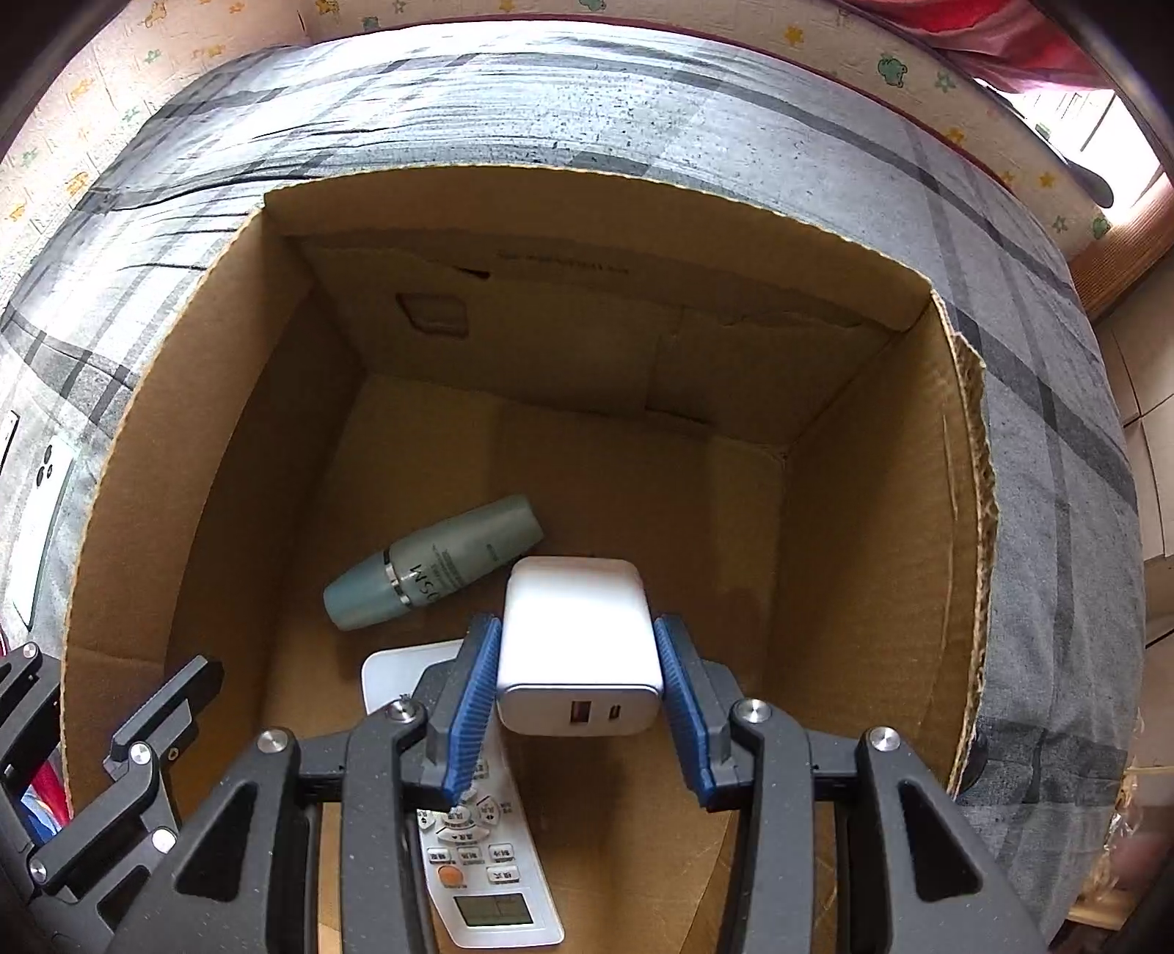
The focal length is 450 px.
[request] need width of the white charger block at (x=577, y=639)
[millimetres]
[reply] 38 mm
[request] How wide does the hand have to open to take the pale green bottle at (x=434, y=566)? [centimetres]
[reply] 2.6 cm
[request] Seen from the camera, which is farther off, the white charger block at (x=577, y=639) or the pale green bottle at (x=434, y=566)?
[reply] The pale green bottle
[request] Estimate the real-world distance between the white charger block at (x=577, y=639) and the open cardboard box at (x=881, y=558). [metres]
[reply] 0.085 m
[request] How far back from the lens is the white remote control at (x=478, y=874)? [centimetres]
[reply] 12.2 cm
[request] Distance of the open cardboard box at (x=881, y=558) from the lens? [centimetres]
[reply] 10.3 cm
